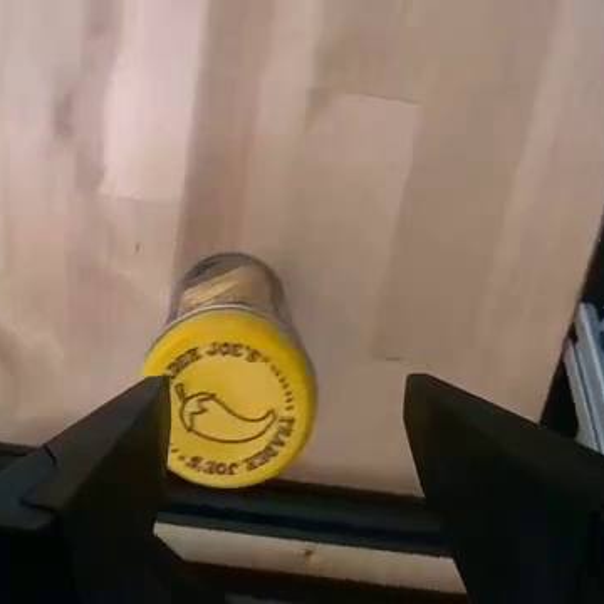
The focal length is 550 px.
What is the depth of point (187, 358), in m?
0.141
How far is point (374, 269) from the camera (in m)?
0.243
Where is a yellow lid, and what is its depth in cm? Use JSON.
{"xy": [234, 366], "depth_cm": 14.1}
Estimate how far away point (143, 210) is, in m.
0.236
